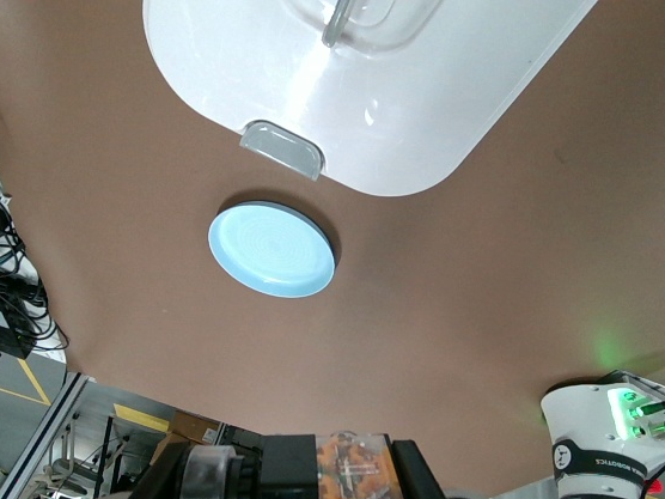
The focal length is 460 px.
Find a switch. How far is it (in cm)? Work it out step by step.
Location: (337, 479)
Endpoints: (319, 475), (395, 471)
Apparent size = sqrt((395 - 319)**2 + (475 - 471)**2) = 76 px
Actual size ~ 2.4 cm
Distance = focal length * actual size / apparent size = 460 * 2.4 / 76 = 14.5 cm
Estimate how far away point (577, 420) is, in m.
0.730
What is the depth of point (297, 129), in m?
0.343
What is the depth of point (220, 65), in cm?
31.6
